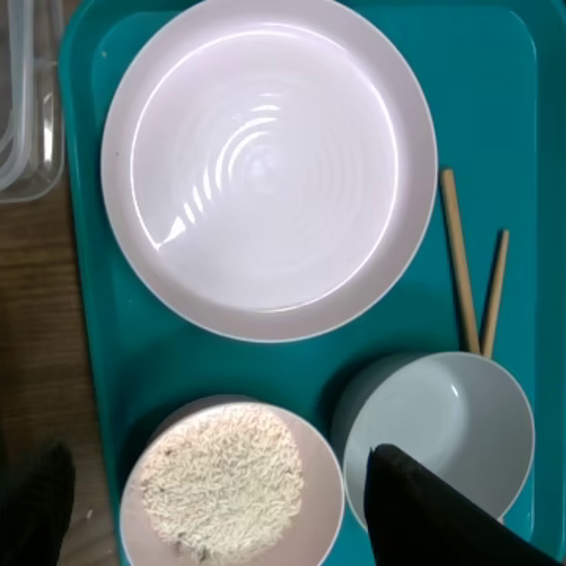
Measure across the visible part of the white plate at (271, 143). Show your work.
True span: about 18.7 cm
Opposite edges: (102, 170), (436, 170)
Span in the image = 436 - 102 = 334 px
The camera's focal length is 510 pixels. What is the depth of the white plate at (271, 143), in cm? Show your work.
Distance = focal length * true span / span in the image = 510 * 18.7 / 334 = 28.6 cm
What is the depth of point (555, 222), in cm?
32.7
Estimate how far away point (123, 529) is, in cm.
25.8
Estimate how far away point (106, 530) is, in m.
0.305
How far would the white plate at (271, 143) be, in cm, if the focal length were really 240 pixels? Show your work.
Distance = focal length * true span / span in the image = 240 * 18.7 / 334 = 13.4 cm
